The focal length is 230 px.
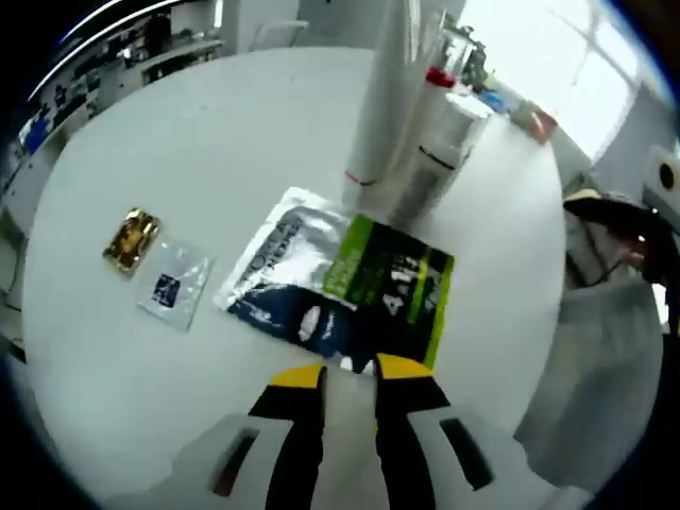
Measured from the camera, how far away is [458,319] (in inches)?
6.45

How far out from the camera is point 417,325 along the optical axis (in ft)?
0.503

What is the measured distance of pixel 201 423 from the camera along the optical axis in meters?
0.093

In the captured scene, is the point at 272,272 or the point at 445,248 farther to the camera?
the point at 445,248

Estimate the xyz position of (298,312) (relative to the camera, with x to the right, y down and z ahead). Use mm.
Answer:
(-31, 39, 143)

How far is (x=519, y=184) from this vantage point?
1.061ft

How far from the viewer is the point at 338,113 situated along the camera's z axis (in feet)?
0.989

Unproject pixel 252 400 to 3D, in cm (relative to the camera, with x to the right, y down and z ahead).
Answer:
(-5.8, 9.1, 11.1)

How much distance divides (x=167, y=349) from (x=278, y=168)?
0.633 feet

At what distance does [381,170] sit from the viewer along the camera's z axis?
162 mm

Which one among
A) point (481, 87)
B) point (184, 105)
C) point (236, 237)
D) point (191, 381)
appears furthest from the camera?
point (481, 87)

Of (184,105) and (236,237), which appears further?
(184,105)

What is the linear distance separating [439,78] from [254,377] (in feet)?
0.795

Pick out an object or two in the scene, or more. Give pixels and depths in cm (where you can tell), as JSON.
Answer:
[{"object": "white table", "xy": [213, 138], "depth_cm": 22.7}, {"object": "white tube", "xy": [383, 96], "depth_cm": 10.9}, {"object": "red collar", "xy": [438, 78], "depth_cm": 11.7}, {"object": "gold sachet", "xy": [130, 236]}, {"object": "small clear sachet", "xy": [173, 289]}]

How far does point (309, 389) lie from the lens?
0.075 m

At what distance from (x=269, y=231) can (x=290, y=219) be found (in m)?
0.020

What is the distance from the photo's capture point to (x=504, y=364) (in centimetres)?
14.7

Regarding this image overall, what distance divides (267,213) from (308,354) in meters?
0.118
